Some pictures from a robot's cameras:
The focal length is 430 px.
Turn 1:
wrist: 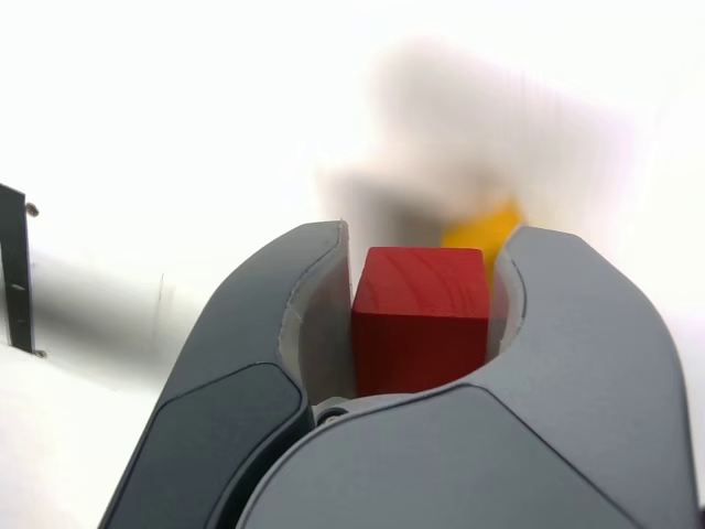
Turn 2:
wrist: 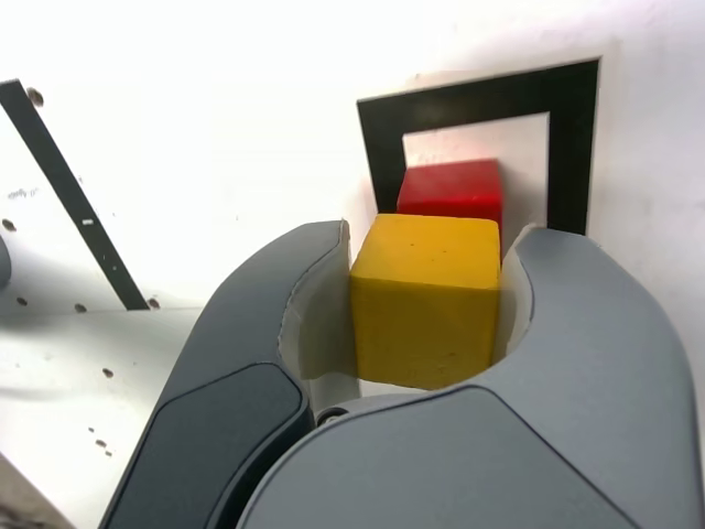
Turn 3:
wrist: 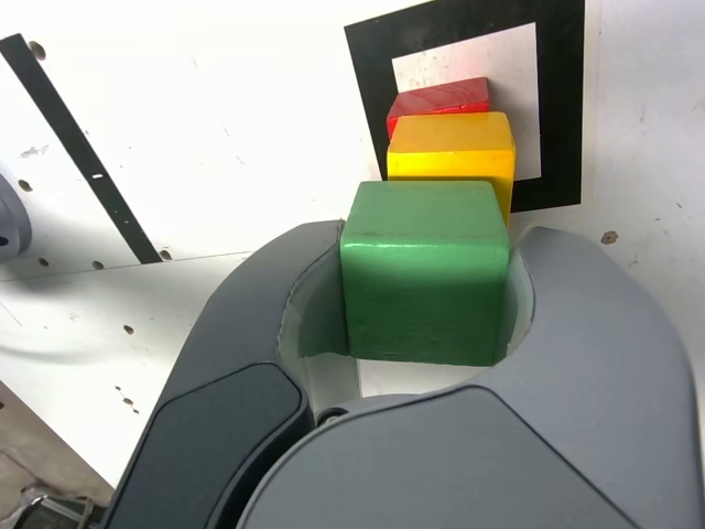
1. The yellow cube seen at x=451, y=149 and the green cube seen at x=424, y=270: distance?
5.1 centimeters.
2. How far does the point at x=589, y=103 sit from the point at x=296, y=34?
13.5 centimeters.
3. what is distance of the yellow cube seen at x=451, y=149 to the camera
13.3 centimeters.
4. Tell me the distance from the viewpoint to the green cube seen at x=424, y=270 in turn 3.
10.1 centimeters.
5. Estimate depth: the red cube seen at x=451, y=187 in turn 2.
17.6 centimeters.
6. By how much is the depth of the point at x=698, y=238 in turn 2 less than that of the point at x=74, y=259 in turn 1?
8.7 centimeters.
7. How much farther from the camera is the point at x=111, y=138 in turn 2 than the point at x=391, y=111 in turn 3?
4.9 centimeters.
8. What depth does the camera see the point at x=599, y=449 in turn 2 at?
5.3 centimeters.
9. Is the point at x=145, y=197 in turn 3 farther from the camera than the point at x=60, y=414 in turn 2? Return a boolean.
False
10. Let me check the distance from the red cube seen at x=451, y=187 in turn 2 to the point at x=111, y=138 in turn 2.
17.8 centimeters.
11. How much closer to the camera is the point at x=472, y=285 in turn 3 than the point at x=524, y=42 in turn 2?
6.4 centimeters.
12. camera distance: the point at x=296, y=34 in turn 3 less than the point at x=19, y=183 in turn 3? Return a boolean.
True
